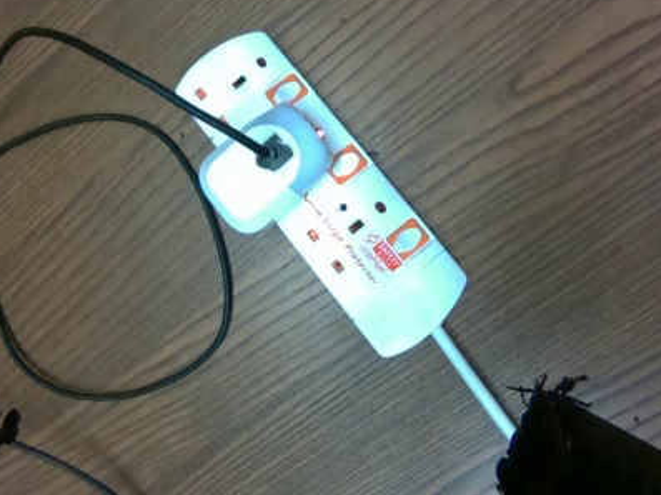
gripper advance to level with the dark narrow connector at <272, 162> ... 184 mm
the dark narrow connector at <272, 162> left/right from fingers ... Right by 4 mm
